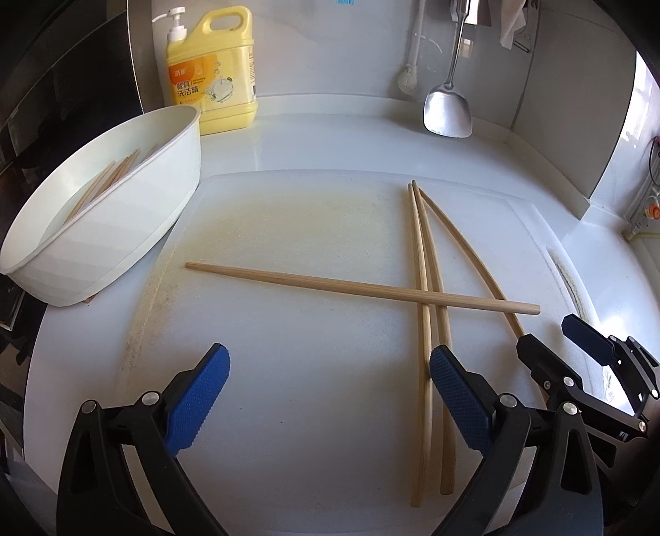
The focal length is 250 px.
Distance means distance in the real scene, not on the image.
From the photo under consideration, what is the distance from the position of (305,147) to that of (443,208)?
0.600 ft

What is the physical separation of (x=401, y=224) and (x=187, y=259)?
0.531ft

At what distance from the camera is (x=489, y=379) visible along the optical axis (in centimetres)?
11.6

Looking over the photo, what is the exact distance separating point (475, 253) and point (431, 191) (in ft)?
0.274

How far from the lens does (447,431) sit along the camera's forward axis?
9.8cm

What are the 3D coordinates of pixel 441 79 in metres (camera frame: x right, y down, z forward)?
(0.209, -0.368, 0.334)

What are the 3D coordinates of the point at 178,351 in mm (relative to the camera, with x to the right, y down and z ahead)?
(-85, 43, 120)

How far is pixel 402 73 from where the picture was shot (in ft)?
1.089

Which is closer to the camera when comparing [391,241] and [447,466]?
[447,466]

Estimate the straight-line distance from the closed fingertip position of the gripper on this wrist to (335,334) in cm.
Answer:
0.5

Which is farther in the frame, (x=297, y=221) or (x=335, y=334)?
(x=297, y=221)

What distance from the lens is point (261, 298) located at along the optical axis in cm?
14.3

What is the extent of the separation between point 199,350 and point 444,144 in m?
0.418

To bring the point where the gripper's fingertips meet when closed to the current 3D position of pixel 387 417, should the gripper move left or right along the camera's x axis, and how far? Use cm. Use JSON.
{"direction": "right", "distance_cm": 2.8}

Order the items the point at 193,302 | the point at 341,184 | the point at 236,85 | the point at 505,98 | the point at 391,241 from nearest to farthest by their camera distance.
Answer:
1. the point at 193,302
2. the point at 391,241
3. the point at 341,184
4. the point at 236,85
5. the point at 505,98

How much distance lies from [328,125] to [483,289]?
0.329m

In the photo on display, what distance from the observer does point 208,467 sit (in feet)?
0.278

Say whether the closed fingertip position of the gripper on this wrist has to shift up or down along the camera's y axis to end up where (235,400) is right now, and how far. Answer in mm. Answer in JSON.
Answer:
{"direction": "down", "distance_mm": 26}

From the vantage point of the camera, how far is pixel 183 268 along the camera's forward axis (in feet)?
0.507

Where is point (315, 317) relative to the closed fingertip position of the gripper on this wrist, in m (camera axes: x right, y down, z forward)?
(-0.008, -0.012, 0.007)

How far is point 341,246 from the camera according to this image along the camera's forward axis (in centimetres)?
17.0

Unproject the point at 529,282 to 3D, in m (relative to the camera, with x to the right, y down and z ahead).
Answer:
(0.164, 0.006, 0.160)

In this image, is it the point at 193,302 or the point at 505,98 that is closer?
the point at 193,302

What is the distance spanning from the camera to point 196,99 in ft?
0.906

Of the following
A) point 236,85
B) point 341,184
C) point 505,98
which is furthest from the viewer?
point 505,98

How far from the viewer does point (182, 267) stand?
0.509ft

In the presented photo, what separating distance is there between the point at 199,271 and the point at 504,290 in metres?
0.217
